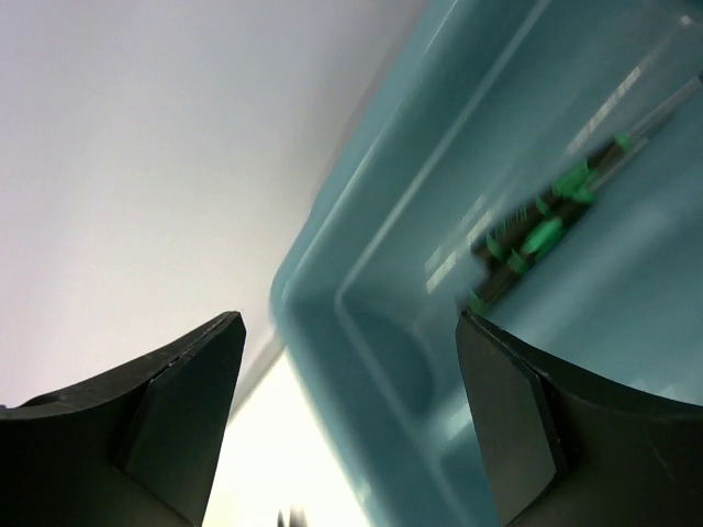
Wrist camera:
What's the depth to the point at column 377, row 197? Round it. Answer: Roughly 25 cm.
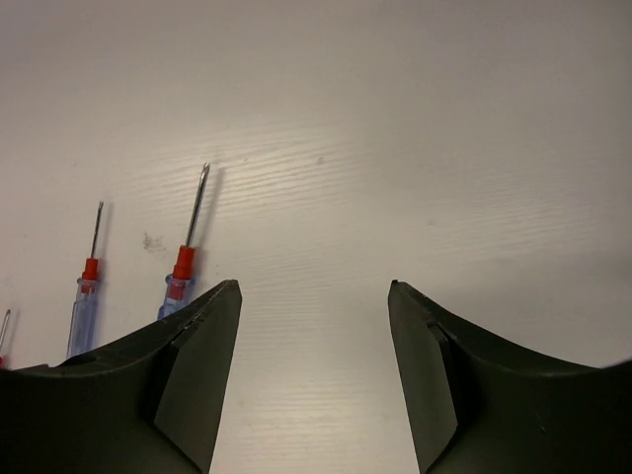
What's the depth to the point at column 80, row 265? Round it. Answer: Roughly 30 cm.
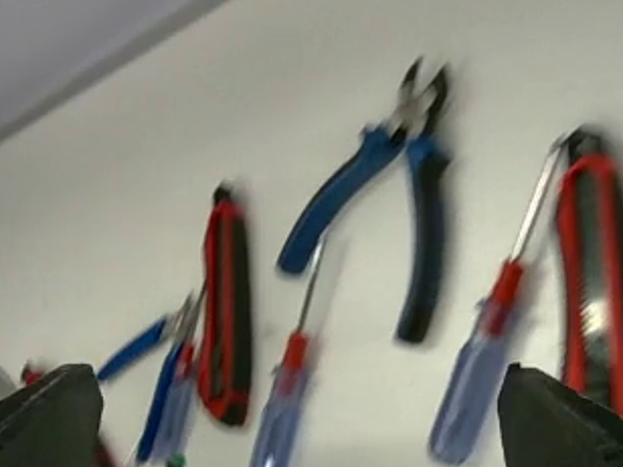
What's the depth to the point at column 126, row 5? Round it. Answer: Roughly 66 cm.
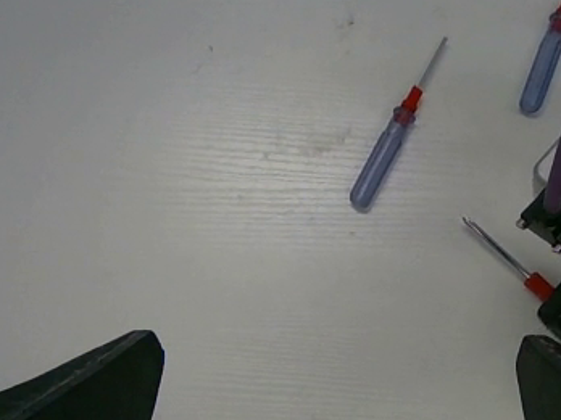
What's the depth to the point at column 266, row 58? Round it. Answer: Roughly 44 cm.
